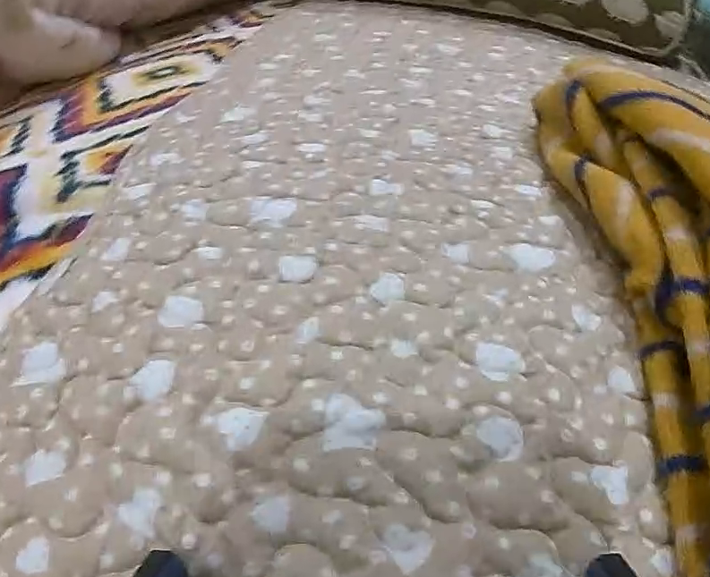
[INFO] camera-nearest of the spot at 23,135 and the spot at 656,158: The spot at 656,158
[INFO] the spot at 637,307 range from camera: 16.2 centimetres
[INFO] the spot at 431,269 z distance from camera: 18.0 centimetres
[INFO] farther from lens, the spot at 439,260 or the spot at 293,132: The spot at 293,132
